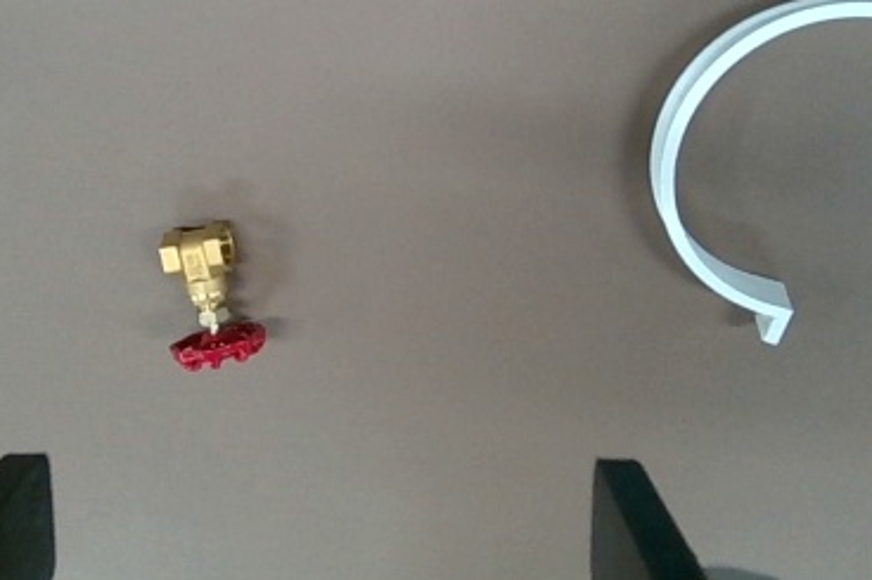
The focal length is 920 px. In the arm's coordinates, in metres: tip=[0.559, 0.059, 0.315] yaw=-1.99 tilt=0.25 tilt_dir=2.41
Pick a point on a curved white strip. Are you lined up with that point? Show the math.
Curved white strip: pixel (764, 294)
Spot straight below the gripper: (406, 81)
Offset right in the picture: about 0.185 m
Offset up in the picture: about -0.109 m
Picture right, in the arm's axes = (cos(yaw), sin(yaw)) = (cos(-1.99), sin(-1.99)) = (-0.407, -0.913)
Picture up, in the arm's axes = (-sin(yaw), cos(yaw)) = (0.913, -0.407)
Move = offset right * picture right + offset up * picture up = 0.185 * (-0.407, -0.913) + (-0.109) * (0.913, -0.407) = (-0.175, -0.125) m
New position = tip + move = (0.559, 0.059) + (-0.175, -0.125) = (0.384, -0.066) m
Length of the move = sqrt((-0.175)^2 + (-0.125)^2) = 0.215 m
Lined up (within 0.02 m)? 0.215 >= 0.02, so no
